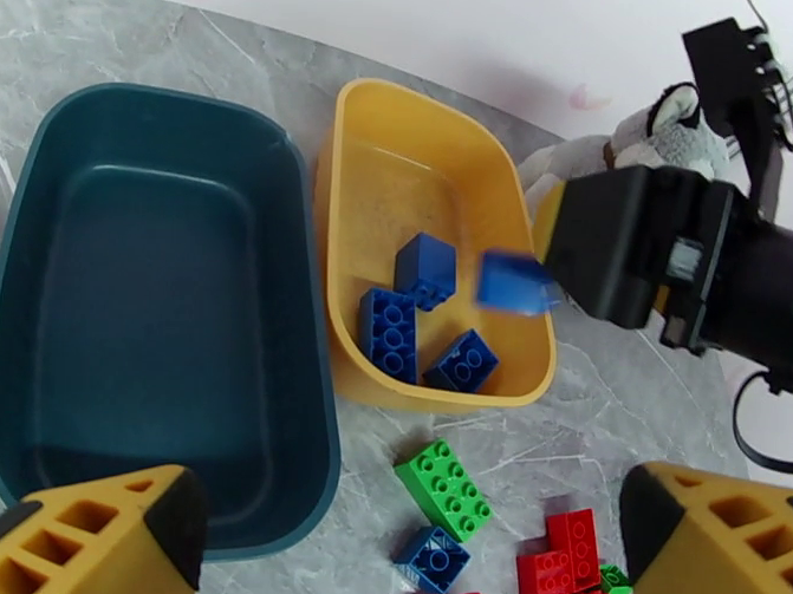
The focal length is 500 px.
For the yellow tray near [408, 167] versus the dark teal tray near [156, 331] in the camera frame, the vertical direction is up.
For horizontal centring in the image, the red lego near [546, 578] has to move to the left.
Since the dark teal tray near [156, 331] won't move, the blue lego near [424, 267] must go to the left in the image to meet it.
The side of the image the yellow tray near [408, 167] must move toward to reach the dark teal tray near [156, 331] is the left.
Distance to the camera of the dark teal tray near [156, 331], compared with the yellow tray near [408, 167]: closer.
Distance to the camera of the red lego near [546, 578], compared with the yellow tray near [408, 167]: closer.
